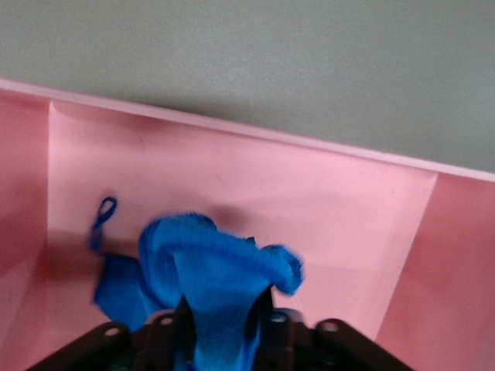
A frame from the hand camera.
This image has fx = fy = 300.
Distance of the pink bin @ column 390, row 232 from the gripper fingertips, in inches? Answer in JSON.
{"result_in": 6.7}

